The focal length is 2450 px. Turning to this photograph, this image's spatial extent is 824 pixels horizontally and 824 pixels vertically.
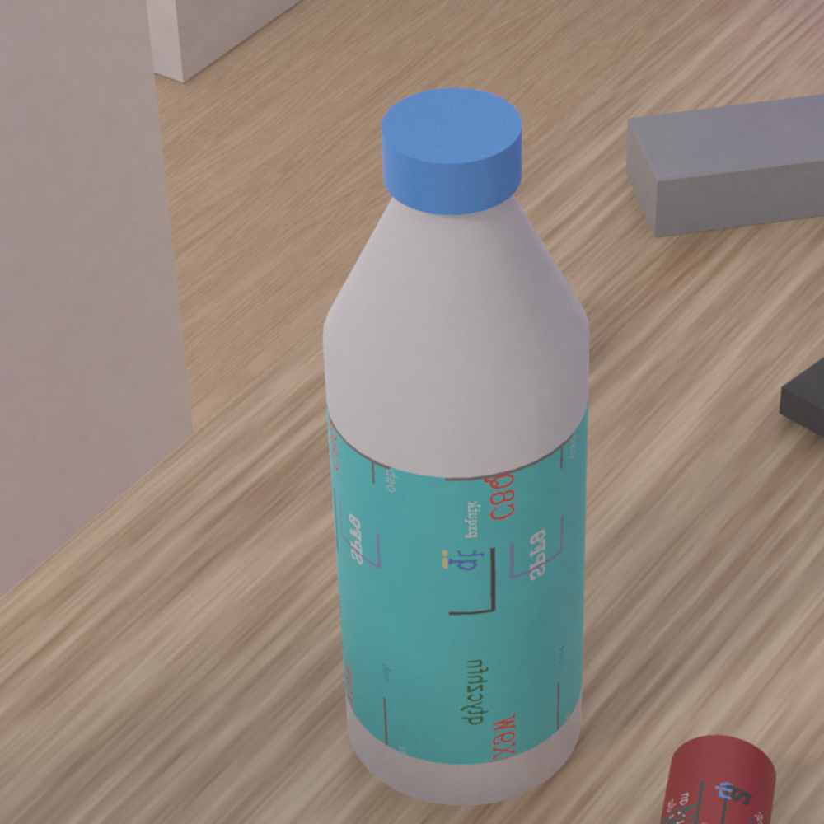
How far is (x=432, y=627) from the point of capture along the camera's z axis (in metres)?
0.57

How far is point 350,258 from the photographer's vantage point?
2249 millimetres

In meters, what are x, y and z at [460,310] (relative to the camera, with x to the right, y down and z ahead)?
(0.010, -0.022, 0.527)

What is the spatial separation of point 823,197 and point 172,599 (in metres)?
0.27

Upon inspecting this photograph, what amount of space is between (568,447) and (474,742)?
0.283 feet

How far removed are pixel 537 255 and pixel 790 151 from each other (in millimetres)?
280

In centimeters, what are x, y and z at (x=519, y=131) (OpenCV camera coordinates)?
(2.3, -5.9, 51.9)

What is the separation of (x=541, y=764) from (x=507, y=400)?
121 millimetres

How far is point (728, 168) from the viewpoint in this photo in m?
0.79

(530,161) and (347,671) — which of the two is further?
(530,161)

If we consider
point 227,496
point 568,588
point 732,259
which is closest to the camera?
point 568,588

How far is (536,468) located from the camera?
21.62 inches

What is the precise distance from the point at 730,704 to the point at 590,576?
2.36 inches

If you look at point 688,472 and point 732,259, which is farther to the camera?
point 732,259

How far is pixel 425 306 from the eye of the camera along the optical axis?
528 mm

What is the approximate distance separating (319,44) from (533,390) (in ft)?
6.73

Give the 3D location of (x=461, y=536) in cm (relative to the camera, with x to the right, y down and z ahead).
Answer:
(1.1, 2.8, 55.5)

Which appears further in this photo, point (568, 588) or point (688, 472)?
point (688, 472)

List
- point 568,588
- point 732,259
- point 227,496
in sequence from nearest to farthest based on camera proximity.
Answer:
1. point 568,588
2. point 227,496
3. point 732,259

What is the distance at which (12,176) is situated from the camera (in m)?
1.17

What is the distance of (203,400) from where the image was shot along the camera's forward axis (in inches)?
82.39

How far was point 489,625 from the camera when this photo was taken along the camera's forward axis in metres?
0.57

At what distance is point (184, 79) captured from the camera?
8.166 feet
